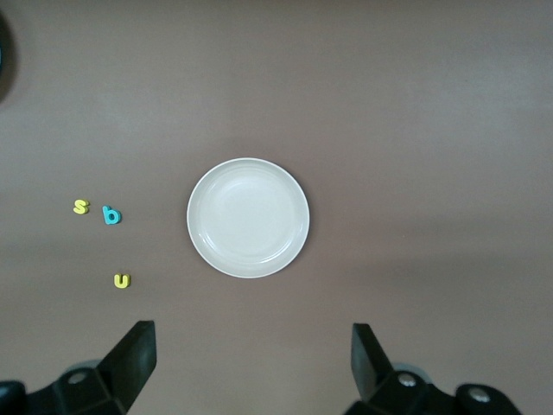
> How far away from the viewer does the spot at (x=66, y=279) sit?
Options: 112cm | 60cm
60cm
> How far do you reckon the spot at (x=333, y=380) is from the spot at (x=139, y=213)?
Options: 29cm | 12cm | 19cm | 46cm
46cm
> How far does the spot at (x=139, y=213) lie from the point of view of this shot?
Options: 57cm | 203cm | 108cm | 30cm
57cm
